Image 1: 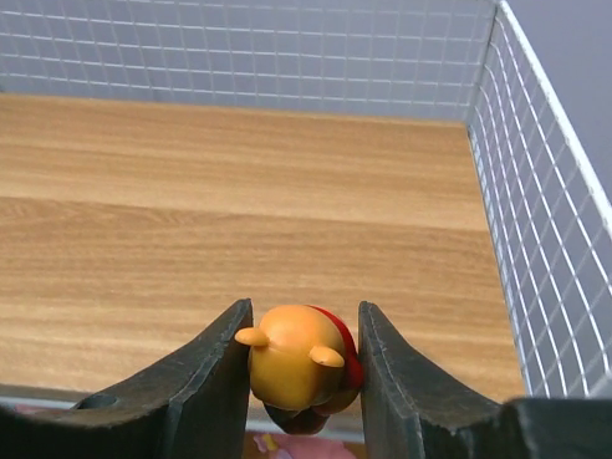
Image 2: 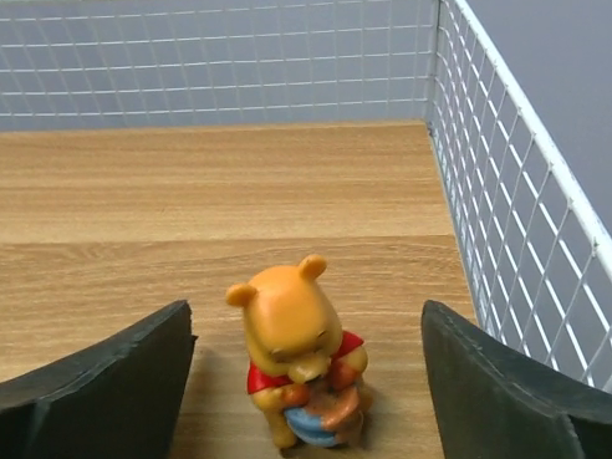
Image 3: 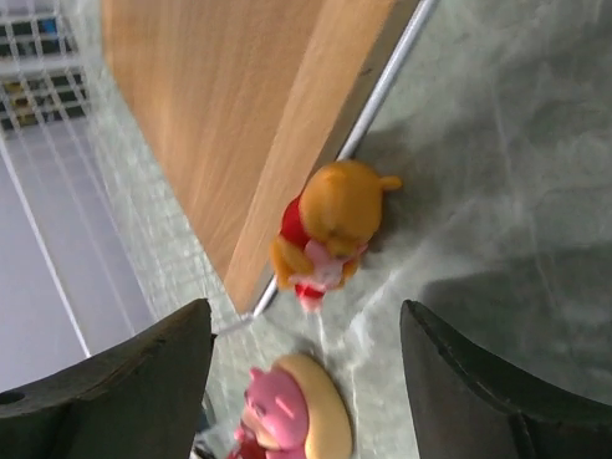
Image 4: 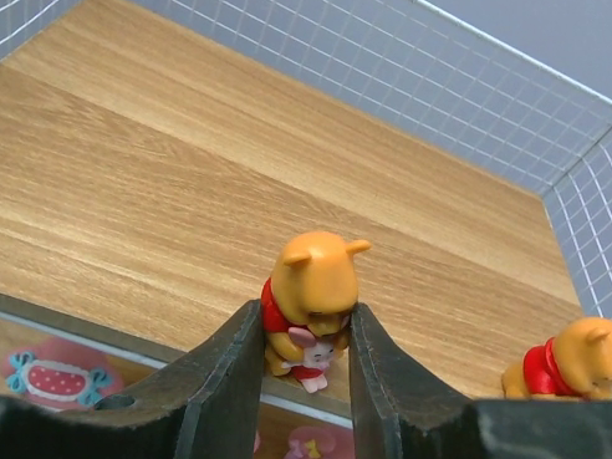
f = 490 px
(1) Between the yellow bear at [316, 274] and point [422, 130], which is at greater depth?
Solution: point [422, 130]
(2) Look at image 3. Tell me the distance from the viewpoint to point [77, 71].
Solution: 42.6 cm
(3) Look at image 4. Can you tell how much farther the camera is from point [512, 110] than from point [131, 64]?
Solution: 5.4 cm
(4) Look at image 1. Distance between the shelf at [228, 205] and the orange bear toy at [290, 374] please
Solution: 13.6 cm
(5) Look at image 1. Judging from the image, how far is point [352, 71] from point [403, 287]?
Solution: 13.8 cm
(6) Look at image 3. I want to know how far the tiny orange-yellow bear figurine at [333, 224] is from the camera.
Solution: 13.8 cm
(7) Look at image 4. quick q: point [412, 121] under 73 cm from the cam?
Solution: yes
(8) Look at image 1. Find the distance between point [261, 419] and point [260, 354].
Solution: 6.1 cm
